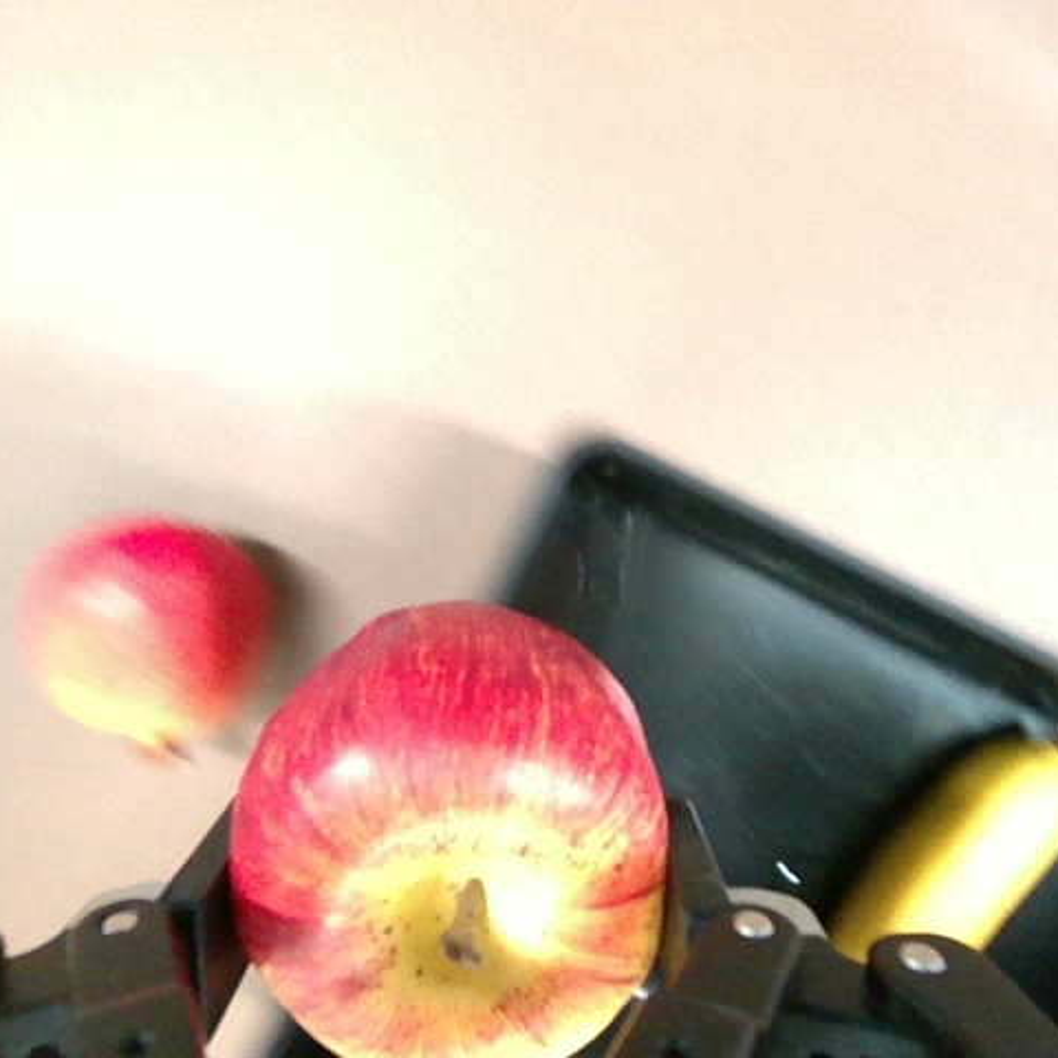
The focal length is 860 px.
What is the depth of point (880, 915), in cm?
31.8
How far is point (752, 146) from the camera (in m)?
0.323
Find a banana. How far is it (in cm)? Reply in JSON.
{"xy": [995, 825], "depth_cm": 30.8}
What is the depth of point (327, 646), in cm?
34.5
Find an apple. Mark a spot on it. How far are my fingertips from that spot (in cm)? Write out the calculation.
Where the fingertips would meet: pixel (460, 861), depth ≈ 16.4 cm
Apple: pixel (450, 838), depth ≈ 11.8 cm
Forward = object depth - fingertip depth = 11.8 - 16.4 = -4.6 cm
Right of the fingertips ≈ 0.2 cm
Down from the fingertips ≈ -2.1 cm
Total distance = sqrt(forward^2 + right^2 + down^2) = sqrt((-4.6)^2 + 0.2^2 + (-2.1)^2) = 5.1 cm
